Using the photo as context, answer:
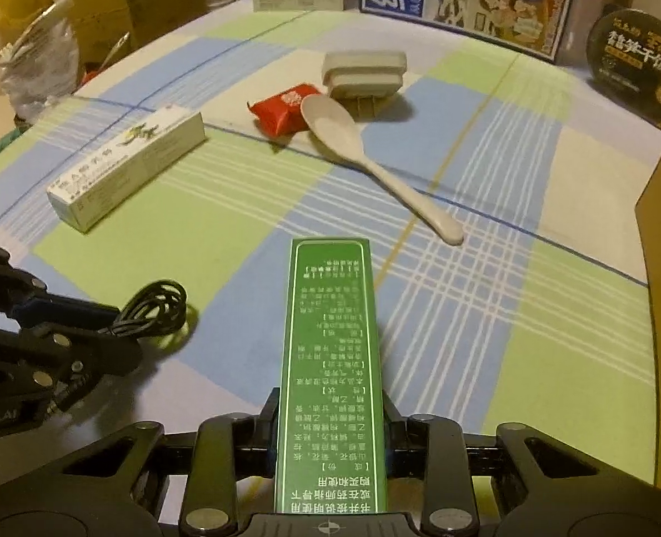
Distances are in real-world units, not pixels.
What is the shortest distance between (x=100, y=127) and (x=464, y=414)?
377mm

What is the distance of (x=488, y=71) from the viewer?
398 millimetres

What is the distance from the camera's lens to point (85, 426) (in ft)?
0.53

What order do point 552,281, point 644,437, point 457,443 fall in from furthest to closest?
point 552,281 → point 644,437 → point 457,443

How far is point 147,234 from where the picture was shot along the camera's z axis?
24.2 cm

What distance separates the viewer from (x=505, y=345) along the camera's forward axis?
0.19 meters

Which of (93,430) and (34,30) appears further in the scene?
(34,30)

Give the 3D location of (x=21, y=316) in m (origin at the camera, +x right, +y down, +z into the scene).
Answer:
(-0.124, 0.017, 0.132)

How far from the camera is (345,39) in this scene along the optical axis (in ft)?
1.45

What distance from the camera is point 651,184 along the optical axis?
9.33 inches

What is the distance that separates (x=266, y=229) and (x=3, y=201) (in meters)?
0.25

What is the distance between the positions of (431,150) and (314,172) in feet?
0.30

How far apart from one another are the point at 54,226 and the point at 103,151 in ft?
0.21

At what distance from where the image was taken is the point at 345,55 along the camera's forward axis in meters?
0.28

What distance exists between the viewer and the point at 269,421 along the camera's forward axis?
0.10m

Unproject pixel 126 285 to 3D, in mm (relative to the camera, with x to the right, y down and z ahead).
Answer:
(-115, 8, 216)

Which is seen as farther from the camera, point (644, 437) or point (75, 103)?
point (75, 103)
